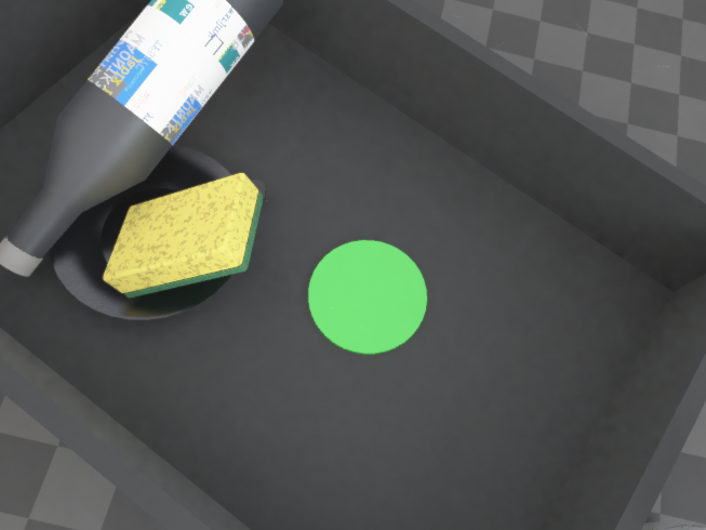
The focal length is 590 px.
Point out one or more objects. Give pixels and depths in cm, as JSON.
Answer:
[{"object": "coaster", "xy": [367, 296], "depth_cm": 50.0}, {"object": "bottle", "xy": [144, 95], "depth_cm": 44.9}, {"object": "sponge", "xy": [186, 237], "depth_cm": 43.3}]

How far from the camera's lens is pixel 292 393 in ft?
1.548

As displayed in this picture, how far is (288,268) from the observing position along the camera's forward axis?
1.674ft

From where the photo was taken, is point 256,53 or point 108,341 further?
point 256,53

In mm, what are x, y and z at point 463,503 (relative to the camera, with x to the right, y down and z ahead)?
(86, 185, 446)

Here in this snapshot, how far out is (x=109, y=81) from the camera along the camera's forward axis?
1.467 ft

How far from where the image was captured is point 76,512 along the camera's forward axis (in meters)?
0.436

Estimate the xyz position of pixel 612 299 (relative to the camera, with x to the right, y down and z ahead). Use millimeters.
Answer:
(232, 31, 514)

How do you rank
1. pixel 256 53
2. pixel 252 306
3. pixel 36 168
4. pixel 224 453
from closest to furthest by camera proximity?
pixel 224 453, pixel 252 306, pixel 36 168, pixel 256 53

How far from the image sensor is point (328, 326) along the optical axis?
489mm

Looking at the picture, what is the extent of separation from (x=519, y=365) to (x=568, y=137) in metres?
0.189

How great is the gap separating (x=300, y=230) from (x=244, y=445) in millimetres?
187

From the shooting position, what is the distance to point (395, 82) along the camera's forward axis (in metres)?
0.547

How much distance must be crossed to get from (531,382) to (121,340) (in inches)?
13.31

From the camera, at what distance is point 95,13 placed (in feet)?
1.828

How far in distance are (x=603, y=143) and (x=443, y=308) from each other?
0.600ft

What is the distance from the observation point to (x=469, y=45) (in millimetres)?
460

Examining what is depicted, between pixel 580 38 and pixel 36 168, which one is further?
pixel 580 38
